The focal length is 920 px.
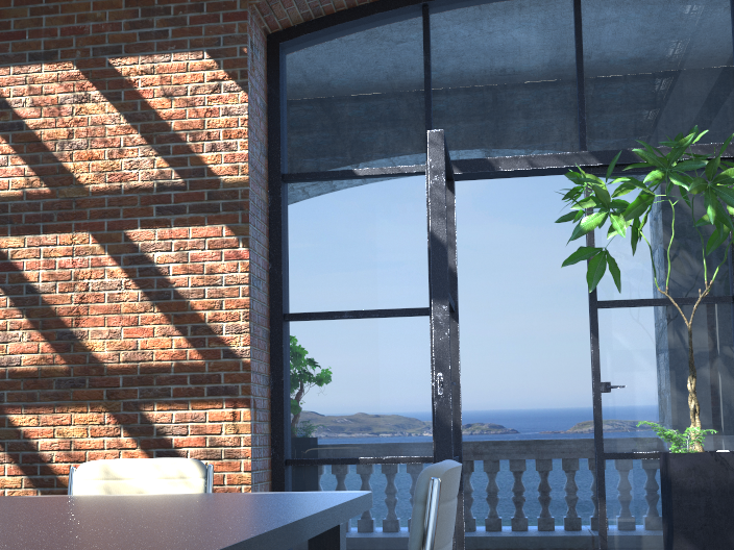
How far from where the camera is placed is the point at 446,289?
439 cm

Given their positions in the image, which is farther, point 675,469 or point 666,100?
point 666,100

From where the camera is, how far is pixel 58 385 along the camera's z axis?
16.4ft

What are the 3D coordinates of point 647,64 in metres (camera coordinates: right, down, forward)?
(1.58, -1.18, 5.27)

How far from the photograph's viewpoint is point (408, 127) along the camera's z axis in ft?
17.8

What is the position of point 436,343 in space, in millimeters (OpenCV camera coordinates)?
(328, 323, 4351)

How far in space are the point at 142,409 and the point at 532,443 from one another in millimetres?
4341

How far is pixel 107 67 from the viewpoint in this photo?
17.3 ft

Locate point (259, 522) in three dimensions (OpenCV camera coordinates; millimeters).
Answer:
(-221, 505, 1856)

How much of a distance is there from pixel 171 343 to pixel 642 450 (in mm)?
2602

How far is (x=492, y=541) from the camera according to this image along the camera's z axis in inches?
304

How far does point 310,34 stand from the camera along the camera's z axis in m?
5.56

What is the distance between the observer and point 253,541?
1563 mm

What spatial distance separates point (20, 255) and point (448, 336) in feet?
8.10

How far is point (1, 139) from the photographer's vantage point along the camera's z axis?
530cm

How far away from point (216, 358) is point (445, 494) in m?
3.19

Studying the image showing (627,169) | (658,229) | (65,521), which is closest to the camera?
(65,521)

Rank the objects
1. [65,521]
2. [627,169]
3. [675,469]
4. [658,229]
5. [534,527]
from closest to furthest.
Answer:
[65,521] < [675,469] < [627,169] < [658,229] < [534,527]

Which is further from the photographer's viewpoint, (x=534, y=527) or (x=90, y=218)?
(x=534, y=527)

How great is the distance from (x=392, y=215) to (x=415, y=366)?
2.90ft

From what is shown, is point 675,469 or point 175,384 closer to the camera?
point 675,469

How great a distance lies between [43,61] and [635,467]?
397cm

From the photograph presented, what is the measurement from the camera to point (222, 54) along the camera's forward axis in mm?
5174
